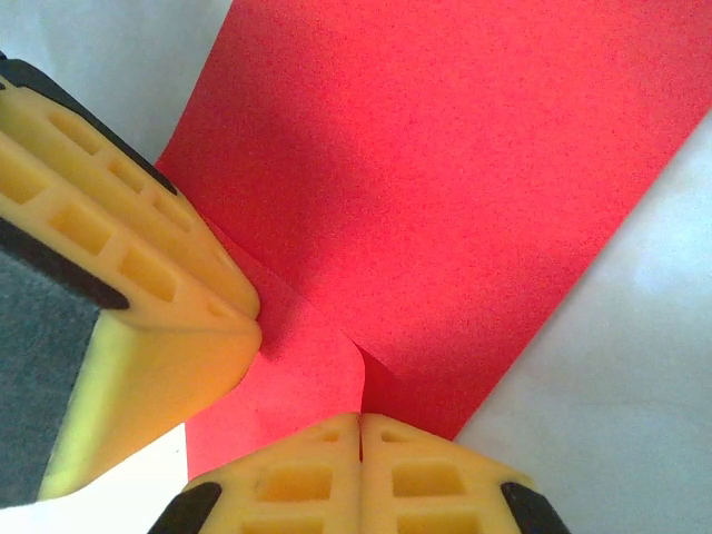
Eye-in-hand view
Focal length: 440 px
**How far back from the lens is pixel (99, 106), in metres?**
roughly 0.122m

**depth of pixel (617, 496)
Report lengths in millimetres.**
roughly 75mm

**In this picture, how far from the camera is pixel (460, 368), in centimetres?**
roughly 8.5cm

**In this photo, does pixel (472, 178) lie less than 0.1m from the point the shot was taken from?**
yep

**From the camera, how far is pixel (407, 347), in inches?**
roughly 3.5in

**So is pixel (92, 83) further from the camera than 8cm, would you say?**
yep

